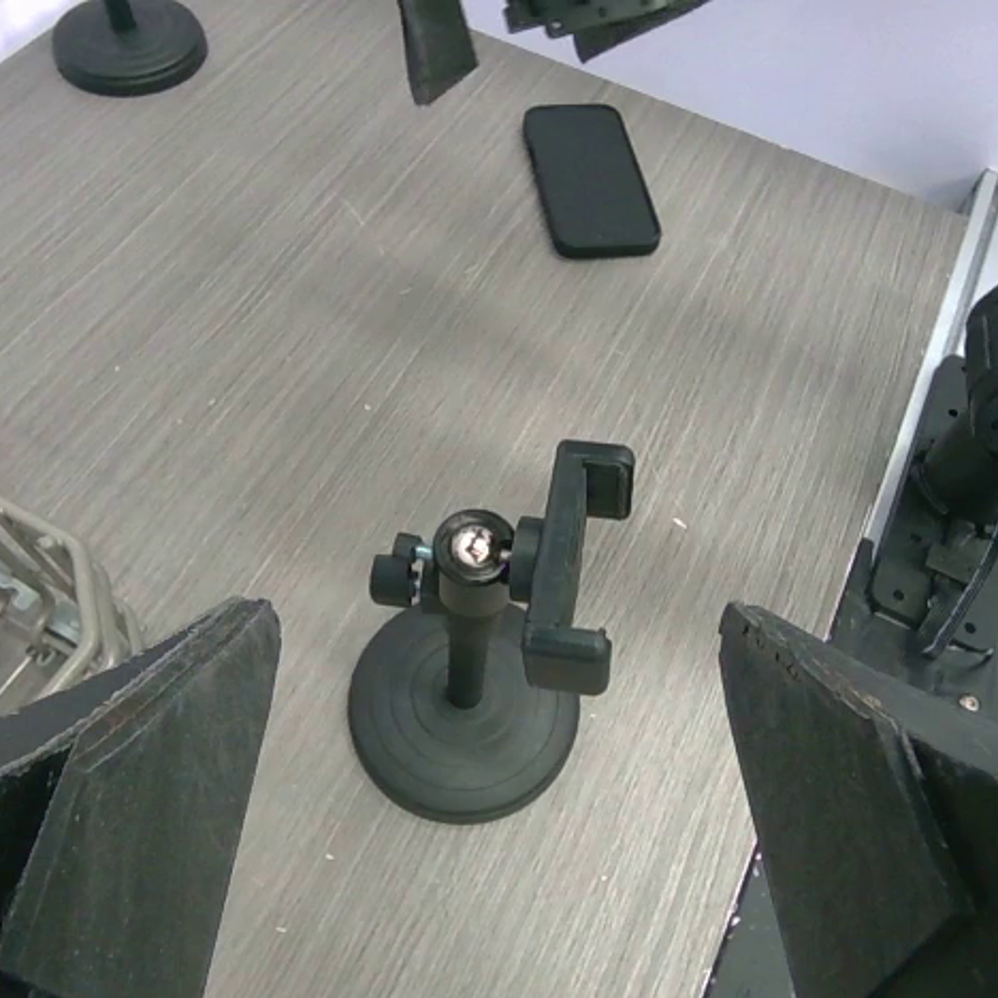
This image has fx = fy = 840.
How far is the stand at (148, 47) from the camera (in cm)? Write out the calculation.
True span ≈ 10.9 cm
Opposite edges: (54, 47), (205, 47)
Apparent span = 205 - 54 = 151 px
Depth = focal length * true span / apparent span = 840 * 10.9 / 151 = 60.6 cm
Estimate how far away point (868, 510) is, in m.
0.484
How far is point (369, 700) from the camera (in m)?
0.394
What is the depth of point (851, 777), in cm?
9.4
